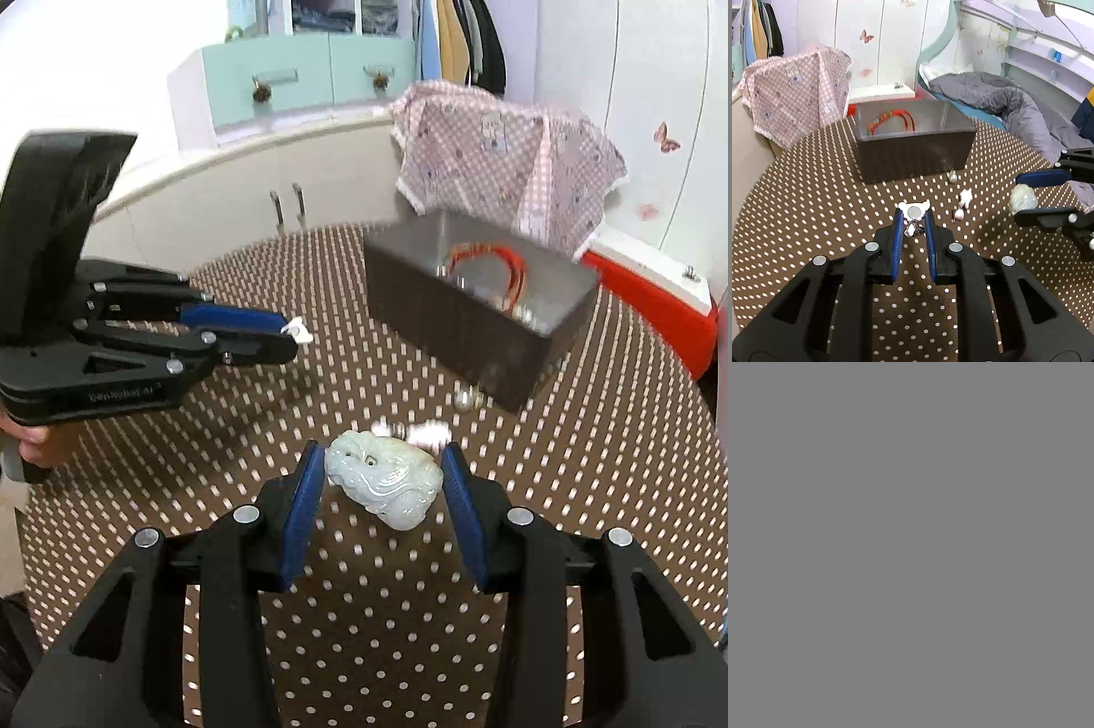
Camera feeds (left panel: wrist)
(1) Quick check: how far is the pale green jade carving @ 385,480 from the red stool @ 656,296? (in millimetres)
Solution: ~1326 millimetres
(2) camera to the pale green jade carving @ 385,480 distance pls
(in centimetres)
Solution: ~11.3 centimetres
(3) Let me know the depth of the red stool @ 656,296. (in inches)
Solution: ~37.0 inches
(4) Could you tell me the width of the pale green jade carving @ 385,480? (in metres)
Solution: ~0.027 metres
